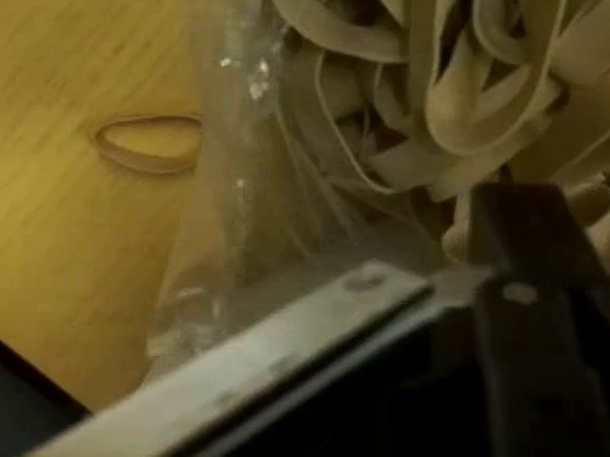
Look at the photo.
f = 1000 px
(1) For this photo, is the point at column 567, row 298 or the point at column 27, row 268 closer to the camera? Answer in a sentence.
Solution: Between the point at column 567, row 298 and the point at column 27, row 268, the one closer to the camera is the point at column 567, row 298.
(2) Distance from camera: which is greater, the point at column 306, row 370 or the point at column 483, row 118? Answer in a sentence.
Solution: Measured from the camera, the farther of the point at column 306, row 370 and the point at column 483, row 118 is the point at column 483, row 118.
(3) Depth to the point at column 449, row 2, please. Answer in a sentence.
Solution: The camera sees the point at column 449, row 2 at a depth of 20.6 centimetres.
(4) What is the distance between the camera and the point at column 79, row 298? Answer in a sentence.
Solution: Judging by eye, the point at column 79, row 298 is 46.1 centimetres from the camera.
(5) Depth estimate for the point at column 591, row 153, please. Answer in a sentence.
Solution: The point at column 591, row 153 appears at a camera distance of 23.0 centimetres.
